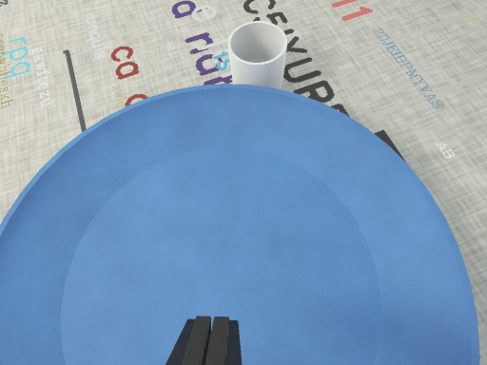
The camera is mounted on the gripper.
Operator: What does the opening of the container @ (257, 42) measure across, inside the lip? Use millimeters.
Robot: 34
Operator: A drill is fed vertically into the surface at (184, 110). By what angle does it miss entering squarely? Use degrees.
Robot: 32
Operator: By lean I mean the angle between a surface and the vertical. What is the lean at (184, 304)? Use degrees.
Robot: 90
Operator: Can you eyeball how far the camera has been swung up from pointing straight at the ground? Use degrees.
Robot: 24
